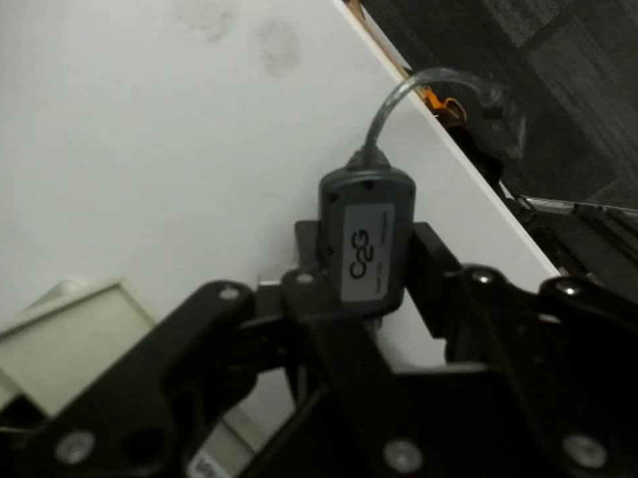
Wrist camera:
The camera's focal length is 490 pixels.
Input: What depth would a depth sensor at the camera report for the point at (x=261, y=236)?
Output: Estimated at 22.1 centimetres.
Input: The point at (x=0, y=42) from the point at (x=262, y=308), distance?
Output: Straight line: 18.4 centimetres.
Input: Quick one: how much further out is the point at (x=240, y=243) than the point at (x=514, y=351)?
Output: 13.2 centimetres more distance.
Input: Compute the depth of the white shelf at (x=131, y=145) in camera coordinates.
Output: Depth: 21.4 centimetres.
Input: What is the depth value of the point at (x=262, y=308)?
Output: Roughly 12.0 centimetres from the viewpoint.
